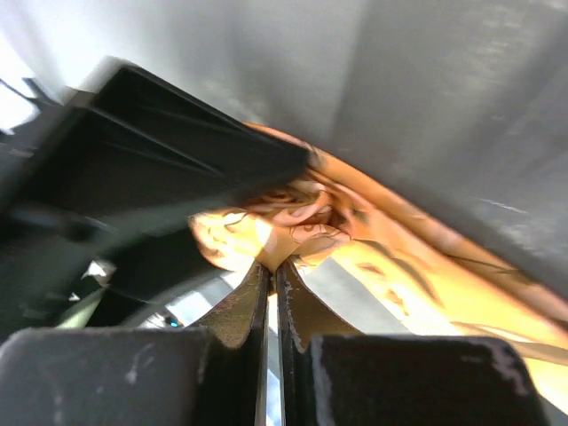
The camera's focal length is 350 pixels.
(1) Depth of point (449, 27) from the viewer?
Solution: 3.2 inches or so.
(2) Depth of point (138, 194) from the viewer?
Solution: 4.4 inches or so.
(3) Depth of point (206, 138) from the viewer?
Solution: 5.0 inches or so.
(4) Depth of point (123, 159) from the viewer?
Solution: 4.7 inches or so.
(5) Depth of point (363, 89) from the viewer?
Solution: 4.2 inches or so.
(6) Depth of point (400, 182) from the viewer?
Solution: 4.6 inches or so.
